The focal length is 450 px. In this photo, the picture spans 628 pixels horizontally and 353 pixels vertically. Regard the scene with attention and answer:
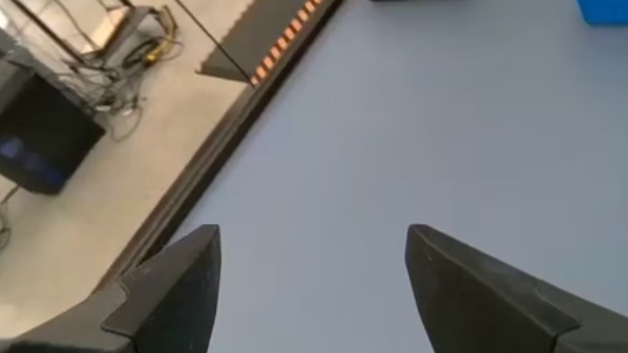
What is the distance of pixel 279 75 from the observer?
23.30 inches

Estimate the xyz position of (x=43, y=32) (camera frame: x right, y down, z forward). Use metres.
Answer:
(-1.643, -0.877, 2.577)

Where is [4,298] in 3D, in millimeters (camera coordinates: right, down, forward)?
(-1471, 582, 2023)

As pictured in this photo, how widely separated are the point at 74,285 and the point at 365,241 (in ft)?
6.053

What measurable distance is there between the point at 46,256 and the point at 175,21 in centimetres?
165.8

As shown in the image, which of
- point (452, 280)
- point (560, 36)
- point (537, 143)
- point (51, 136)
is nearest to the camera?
point (452, 280)

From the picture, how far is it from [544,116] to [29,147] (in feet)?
7.796

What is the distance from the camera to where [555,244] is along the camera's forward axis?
1.153 ft

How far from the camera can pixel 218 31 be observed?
2.533 m

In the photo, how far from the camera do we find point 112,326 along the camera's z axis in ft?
0.193

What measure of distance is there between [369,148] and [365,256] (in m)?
0.122

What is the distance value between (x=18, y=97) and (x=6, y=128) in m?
0.158

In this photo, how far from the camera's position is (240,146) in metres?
0.566

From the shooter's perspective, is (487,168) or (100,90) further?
(100,90)

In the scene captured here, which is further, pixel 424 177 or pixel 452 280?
pixel 424 177

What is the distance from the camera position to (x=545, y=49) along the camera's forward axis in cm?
45.5

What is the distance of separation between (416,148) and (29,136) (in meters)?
2.267

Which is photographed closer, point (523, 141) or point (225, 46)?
point (523, 141)

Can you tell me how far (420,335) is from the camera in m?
0.345

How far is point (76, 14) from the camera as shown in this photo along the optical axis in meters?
3.116

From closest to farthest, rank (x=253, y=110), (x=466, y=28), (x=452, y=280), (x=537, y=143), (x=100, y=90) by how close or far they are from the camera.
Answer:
(x=452, y=280) → (x=537, y=143) → (x=466, y=28) → (x=253, y=110) → (x=100, y=90)

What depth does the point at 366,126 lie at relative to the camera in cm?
49.6

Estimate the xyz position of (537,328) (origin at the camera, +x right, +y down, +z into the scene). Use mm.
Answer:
(31, 21, 64)
